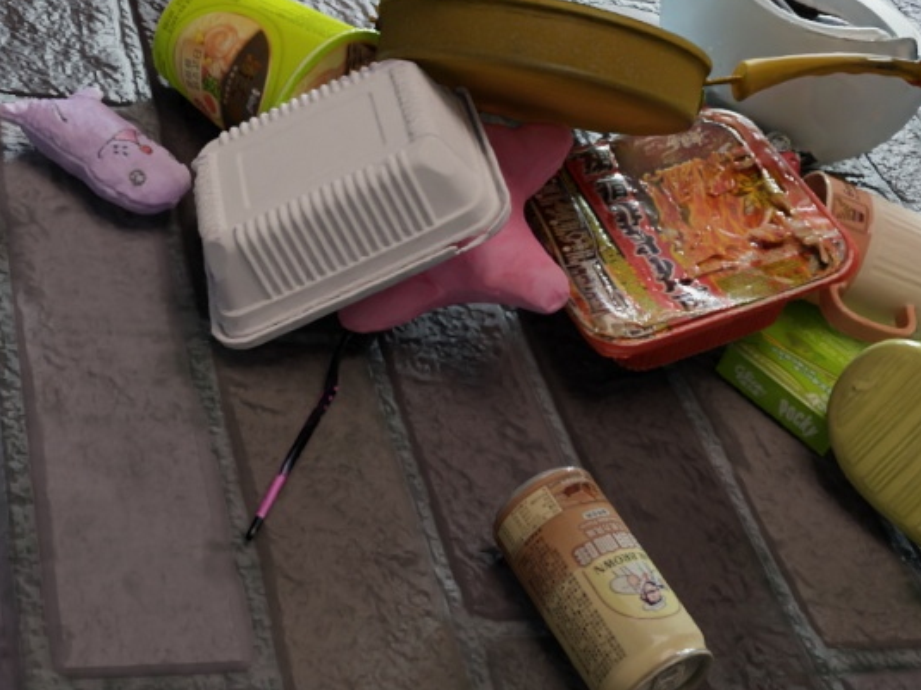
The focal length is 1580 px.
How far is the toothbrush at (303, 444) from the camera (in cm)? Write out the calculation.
Opposite edges: (353, 332), (252, 541)
Real size across the view ~ 12.0 cm
Size in the image = sqrt((353 - 252)**2 + (541 - 332)**2) = 232 px
Distance = focal length * real size / size in the image = 1580 * 12.0 / 232 = 81.7 cm
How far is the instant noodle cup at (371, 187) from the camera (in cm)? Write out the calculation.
Opposite edges: (200, 253), (482, 128)
Real size across the view ~ 16.7 cm
Size in the image = sqrt((482 - 200)**2 + (253 - 128)**2) = 308 px
Distance = focal length * real size / size in the image = 1580 * 16.7 / 308 = 85.7 cm
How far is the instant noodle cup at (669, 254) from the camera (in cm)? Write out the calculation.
Opposite edges: (565, 309), (824, 205)
Real size across the view ~ 17.2 cm
Size in the image = sqrt((824 - 565)**2 + (309 - 205)**2) = 279 px
Distance = focal length * real size / size in the image = 1580 * 17.2 / 279 = 97.4 cm
